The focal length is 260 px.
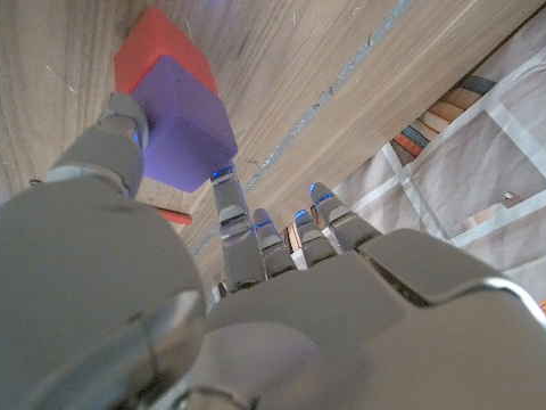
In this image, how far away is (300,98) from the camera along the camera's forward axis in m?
0.299

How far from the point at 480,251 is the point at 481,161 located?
5.17 inches

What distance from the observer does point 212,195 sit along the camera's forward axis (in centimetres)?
39.9

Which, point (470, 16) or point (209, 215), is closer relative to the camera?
point (470, 16)

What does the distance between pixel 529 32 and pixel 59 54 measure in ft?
1.773

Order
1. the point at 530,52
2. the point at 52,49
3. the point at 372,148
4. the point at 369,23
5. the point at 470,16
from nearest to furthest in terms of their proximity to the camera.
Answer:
1. the point at 52,49
2. the point at 369,23
3. the point at 470,16
4. the point at 530,52
5. the point at 372,148

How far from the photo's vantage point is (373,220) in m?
0.550

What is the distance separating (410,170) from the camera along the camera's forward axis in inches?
19.22

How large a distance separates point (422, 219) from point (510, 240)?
12.6cm

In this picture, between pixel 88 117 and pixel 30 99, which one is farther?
pixel 88 117

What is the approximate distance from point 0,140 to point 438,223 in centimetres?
56.7

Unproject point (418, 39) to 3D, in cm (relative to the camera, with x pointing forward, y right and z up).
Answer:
(29.7, 16.9, 17.7)

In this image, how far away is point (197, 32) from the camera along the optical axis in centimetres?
19.4

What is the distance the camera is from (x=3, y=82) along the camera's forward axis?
172 millimetres

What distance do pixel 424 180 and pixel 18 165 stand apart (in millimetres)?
554

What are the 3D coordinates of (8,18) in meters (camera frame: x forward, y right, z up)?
(0.148, -0.148, 0.095)

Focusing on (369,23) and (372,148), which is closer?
(369,23)

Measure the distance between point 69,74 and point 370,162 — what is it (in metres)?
0.512

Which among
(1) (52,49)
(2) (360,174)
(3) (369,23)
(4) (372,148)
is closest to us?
(1) (52,49)

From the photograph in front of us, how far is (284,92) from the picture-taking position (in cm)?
28.2

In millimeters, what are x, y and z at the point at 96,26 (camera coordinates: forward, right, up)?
(167, -112, 104)

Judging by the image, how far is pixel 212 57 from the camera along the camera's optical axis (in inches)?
8.44

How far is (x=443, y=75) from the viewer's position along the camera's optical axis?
1.270ft
